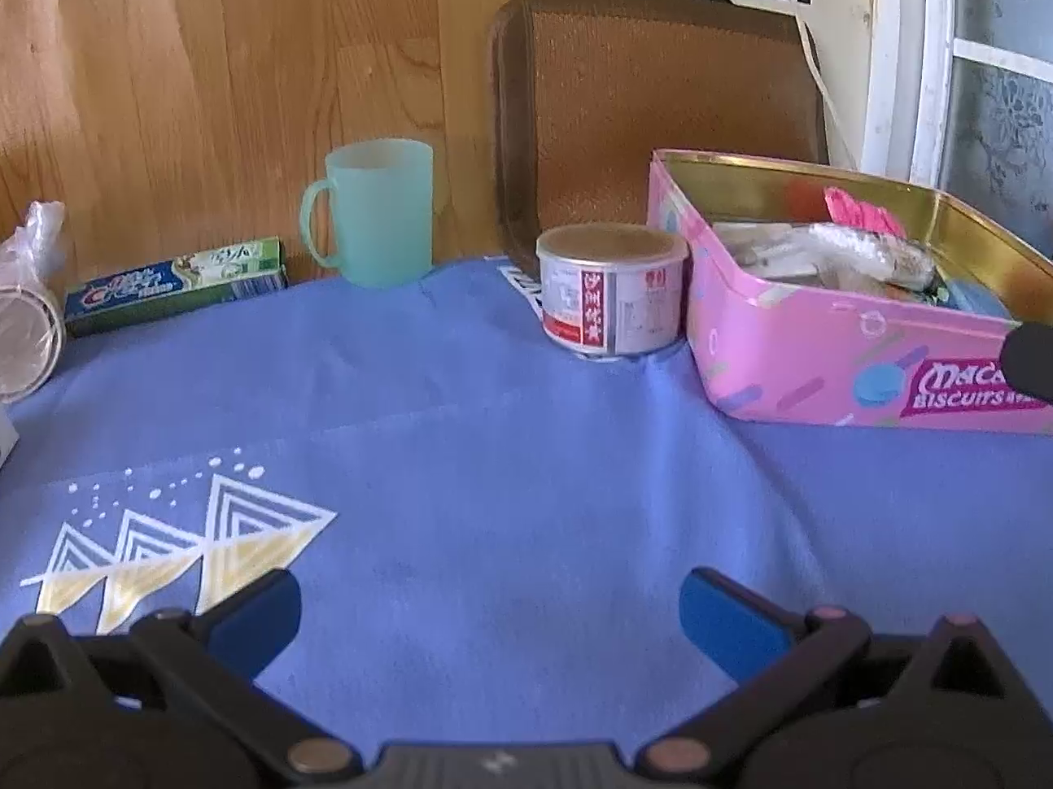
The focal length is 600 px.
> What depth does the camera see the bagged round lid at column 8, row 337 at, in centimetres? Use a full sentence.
The bagged round lid at column 8, row 337 is at a depth of 31.9 centimetres.
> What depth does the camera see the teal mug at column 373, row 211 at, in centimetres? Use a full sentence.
The teal mug at column 373, row 211 is at a depth of 40.7 centimetres.
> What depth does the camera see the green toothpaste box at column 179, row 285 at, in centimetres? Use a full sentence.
The green toothpaste box at column 179, row 285 is at a depth of 42.2 centimetres.
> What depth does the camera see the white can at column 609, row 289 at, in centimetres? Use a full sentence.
The white can at column 609, row 289 is at a depth of 29.8 centimetres.
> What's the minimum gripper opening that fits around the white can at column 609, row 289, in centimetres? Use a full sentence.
The span of the white can at column 609, row 289 from edge to edge is 7.9 centimetres.
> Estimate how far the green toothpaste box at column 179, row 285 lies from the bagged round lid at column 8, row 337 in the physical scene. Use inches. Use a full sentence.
From the bagged round lid at column 8, row 337 to the green toothpaste box at column 179, row 285 it is 5.9 inches.
